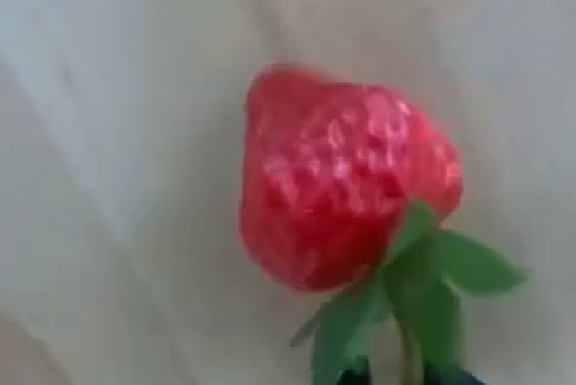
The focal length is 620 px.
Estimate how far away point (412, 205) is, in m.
0.088
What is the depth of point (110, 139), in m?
0.103
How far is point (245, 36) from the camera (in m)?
0.098
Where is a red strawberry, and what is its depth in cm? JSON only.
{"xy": [353, 156], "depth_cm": 8.5}
